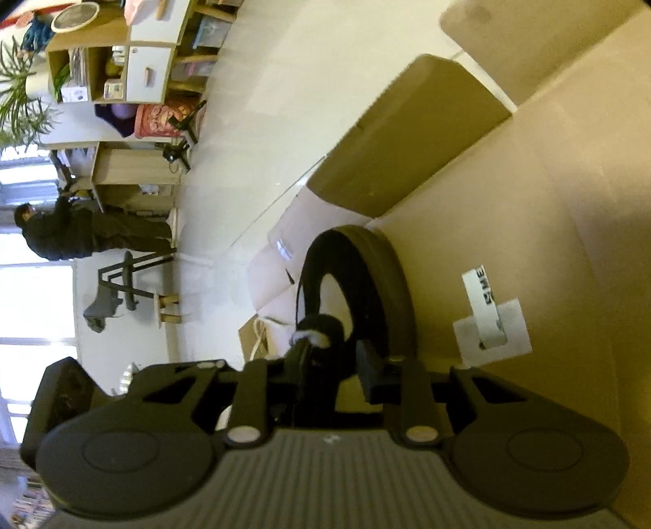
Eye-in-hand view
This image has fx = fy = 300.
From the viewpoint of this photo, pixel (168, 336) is 252.0 centimetres away.
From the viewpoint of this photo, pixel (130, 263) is 190.9 centimetres away.
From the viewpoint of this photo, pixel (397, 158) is 16.5 centimetres away.
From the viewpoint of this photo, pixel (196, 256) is 105.8 centimetres away.
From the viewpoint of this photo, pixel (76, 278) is 211.0 centimetres away.
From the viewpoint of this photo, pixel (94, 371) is 209.1 centimetres away.
